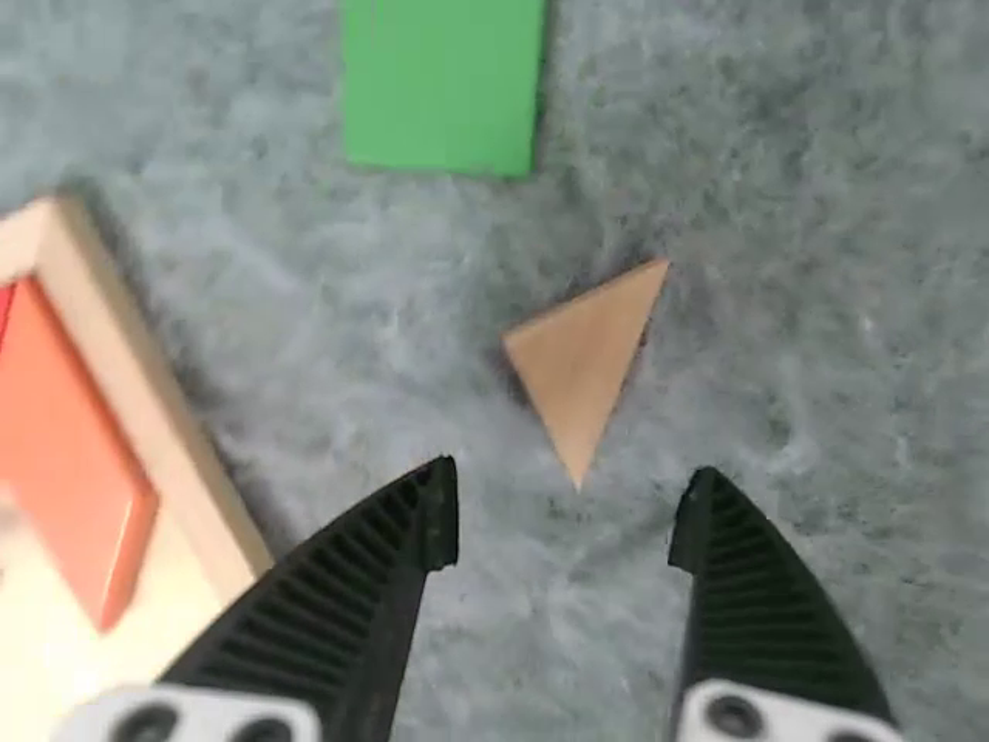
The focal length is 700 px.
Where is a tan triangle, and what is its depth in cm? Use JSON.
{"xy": [584, 365], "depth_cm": 13.9}
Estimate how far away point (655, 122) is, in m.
0.14
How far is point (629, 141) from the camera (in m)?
0.14
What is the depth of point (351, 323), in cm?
14.6
